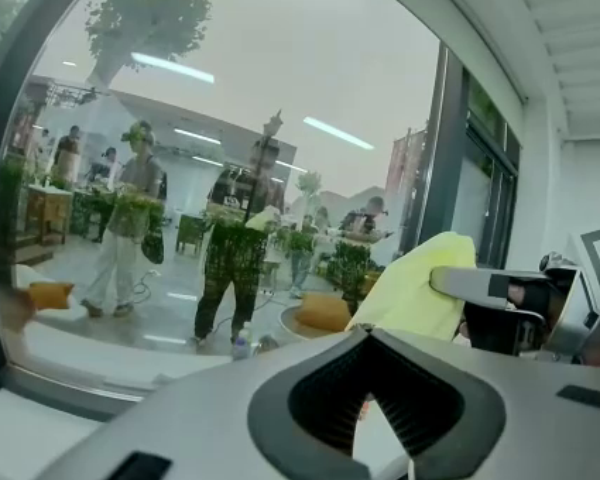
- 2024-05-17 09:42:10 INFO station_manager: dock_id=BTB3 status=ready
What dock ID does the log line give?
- The dock ID is BTB3.
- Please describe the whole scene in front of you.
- A large dark-framed window fills much of the view, with reflections of people, ceiling lights and an indoor room mixed with greenery. A pale yellow cloth is held by a grey mechanical part on the right, and another grey and black part fills the bottom of the view. The wall and ceiling on the right are white.
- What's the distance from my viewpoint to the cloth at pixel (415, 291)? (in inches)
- The photo places the cloth at pixel (415, 291) at a depth of 6.4 in.
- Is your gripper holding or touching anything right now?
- A grey gripper-like part on the right appears to be holding a pale yellow cloth against or near the window.
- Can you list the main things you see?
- I can see a large window with people and plants reflected in it, a pale yellow cloth, a grey and black mechanical part up close, and a white wall and ceiling.
